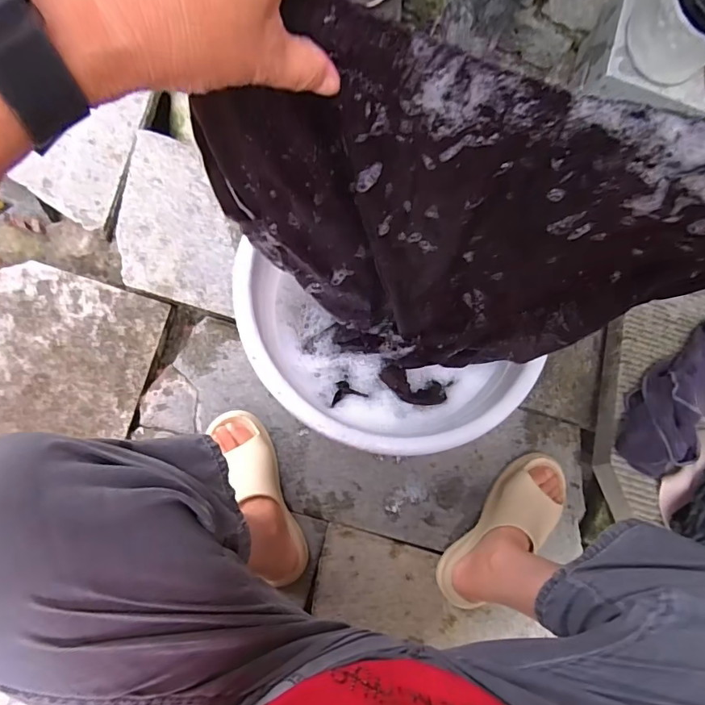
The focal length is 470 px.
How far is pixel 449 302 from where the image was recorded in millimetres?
510

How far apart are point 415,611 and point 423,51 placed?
2.161 ft

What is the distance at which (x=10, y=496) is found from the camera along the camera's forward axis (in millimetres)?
230

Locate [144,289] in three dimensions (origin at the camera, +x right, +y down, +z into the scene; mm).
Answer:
(-294, -83, 705)

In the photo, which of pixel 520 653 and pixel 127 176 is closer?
pixel 520 653

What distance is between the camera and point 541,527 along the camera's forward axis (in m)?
0.607

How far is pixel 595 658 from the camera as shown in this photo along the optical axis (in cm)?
33.4

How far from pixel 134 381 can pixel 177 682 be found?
1.573ft

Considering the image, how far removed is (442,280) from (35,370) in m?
0.577

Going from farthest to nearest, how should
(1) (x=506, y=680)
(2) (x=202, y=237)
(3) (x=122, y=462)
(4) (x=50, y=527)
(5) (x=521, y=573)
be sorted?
1. (2) (x=202, y=237)
2. (5) (x=521, y=573)
3. (1) (x=506, y=680)
4. (3) (x=122, y=462)
5. (4) (x=50, y=527)

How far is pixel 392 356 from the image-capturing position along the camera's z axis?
0.632 m

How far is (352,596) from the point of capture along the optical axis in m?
0.645

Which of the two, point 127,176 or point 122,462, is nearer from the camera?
point 122,462

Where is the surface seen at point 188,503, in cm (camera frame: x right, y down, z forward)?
(-10.9, 10.3, 30.8)

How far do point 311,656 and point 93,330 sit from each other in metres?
0.545

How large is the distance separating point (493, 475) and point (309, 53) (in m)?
0.600

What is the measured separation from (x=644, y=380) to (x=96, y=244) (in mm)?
819

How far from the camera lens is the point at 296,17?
24.6 centimetres

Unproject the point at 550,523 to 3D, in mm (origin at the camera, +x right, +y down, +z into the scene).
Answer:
(276, 240, 621)

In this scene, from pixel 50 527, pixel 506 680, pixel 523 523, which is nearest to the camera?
pixel 50 527

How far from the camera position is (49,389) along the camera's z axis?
2.220 ft

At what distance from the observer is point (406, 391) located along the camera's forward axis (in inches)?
24.26

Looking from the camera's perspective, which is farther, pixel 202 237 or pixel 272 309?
pixel 202 237
